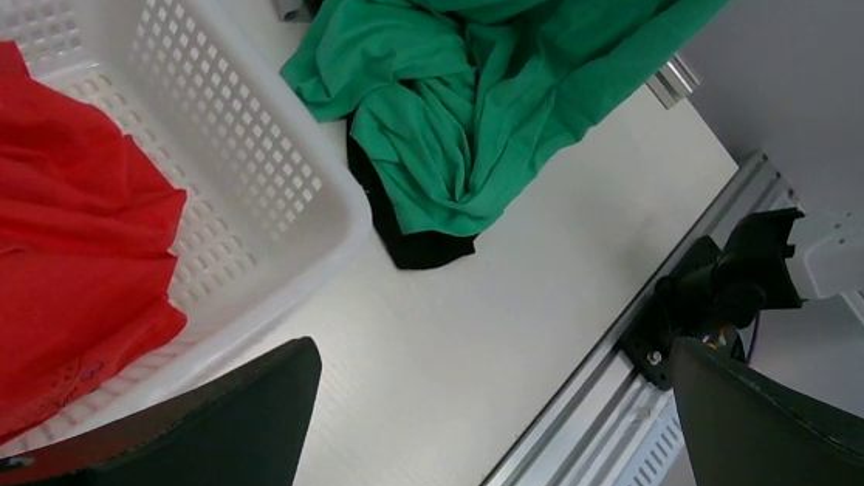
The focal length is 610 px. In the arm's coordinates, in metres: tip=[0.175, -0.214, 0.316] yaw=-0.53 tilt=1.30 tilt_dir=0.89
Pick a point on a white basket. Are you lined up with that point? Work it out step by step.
White basket: pixel (115, 27)
Going straight down, the gripper lands at: (276, 455)
Error right in the image ~ -0.146 m
Error up in the image ~ 0.265 m
Image right, in the arm's axes = (cos(yaw), sin(yaw)) = (cos(-0.53), sin(-0.53)) = (0.863, -0.506)
Image up, in the arm's axes = (-sin(yaw), cos(yaw)) = (0.506, 0.863)
Move = error right * image right + error up * image up = -0.146 * (0.863, -0.506) + 0.265 * (0.506, 0.863) = (0.008, 0.303) m
Target = tip + move = (0.175, -0.214) + (0.008, 0.303) = (0.183, 0.089) m
Length of the move = sqrt(0.008**2 + 0.303**2) = 0.303 m
Lined up (within 0.02 m)? 0.303 >= 0.02, so no
